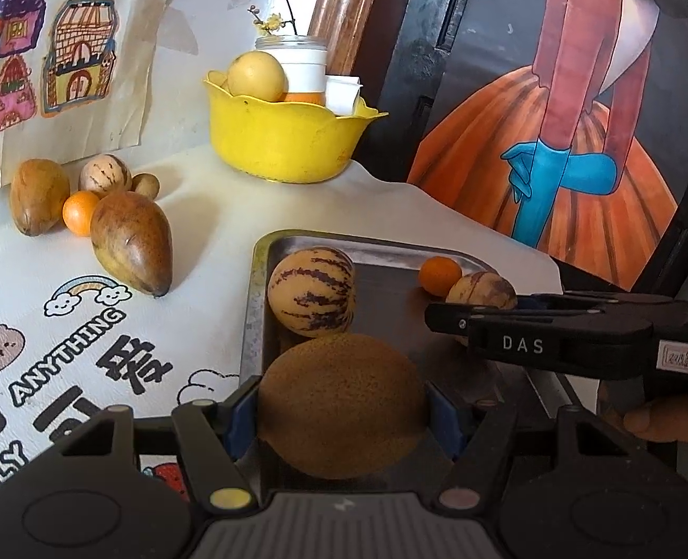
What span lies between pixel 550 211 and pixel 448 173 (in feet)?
0.746

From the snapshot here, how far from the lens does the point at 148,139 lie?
37.3 centimetres

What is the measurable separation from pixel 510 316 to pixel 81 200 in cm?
28.7

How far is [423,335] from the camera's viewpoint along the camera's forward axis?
257mm

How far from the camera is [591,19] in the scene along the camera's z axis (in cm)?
50.2

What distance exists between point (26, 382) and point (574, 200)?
0.859 metres

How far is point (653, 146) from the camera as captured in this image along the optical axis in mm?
580

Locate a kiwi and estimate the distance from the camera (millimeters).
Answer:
(341,405), 119 millimeters

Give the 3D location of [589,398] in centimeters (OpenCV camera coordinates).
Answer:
(18.4, 8.8, 24.0)

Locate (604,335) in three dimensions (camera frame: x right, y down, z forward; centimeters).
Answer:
(10.0, 2.1, 12.5)

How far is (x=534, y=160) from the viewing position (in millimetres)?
672

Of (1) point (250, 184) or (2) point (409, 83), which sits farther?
(2) point (409, 83)

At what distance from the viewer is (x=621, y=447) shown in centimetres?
6.5

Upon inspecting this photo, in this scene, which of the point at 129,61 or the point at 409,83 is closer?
the point at 129,61

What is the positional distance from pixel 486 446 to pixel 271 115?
1.114 feet

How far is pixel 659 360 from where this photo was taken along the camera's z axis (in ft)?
0.383

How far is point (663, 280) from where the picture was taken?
2.298ft

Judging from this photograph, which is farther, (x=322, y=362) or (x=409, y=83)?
(x=409, y=83)
